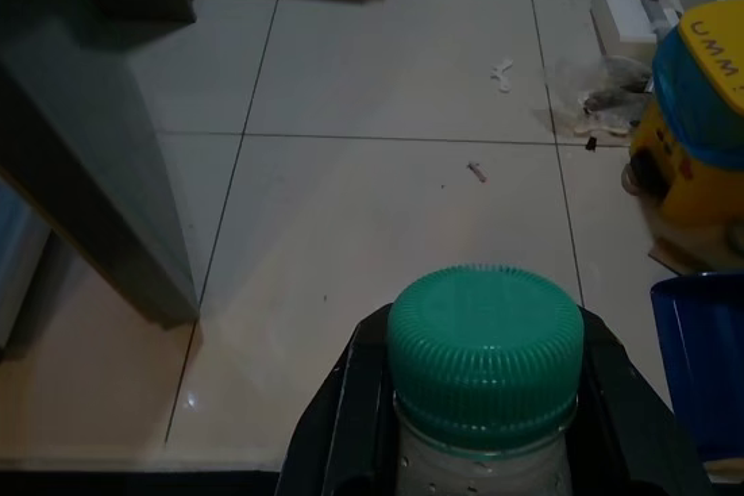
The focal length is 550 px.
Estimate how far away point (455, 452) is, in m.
0.069
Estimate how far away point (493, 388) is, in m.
0.065
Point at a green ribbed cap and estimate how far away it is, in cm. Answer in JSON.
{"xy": [486, 339], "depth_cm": 6.6}
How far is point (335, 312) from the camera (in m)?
0.821
